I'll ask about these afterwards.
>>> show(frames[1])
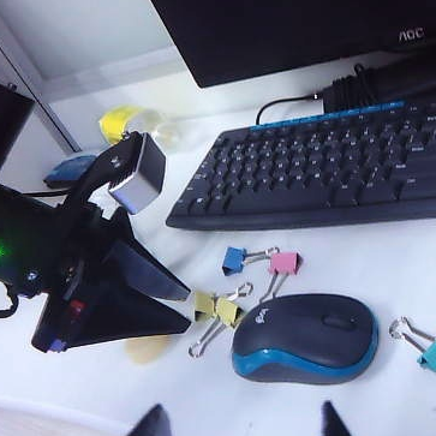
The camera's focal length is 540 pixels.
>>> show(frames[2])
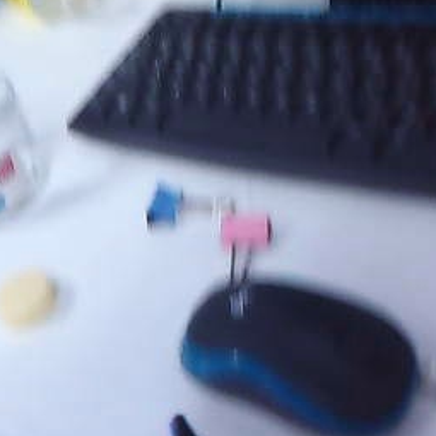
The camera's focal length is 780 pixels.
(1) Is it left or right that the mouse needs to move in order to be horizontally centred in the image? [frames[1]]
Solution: Left.
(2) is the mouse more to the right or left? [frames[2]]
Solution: Right.
